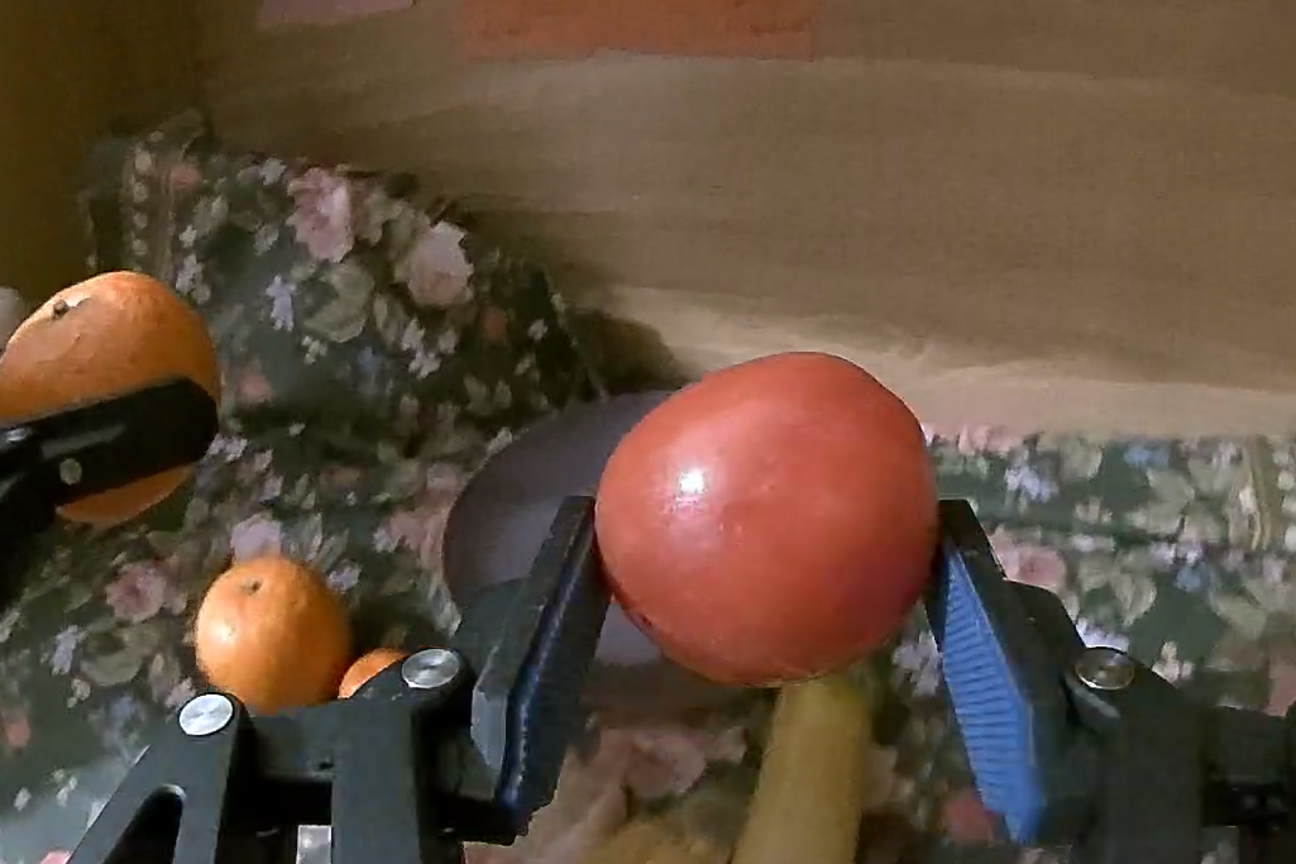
Numbering them 1 and 2 from the right in this photo, which gets number 1, the red round fruit @ <765, 516> or the orange @ <273, 641>? The red round fruit
Which image direction, right or left, takes a centred tool toward the orange @ <273, 641>? Left
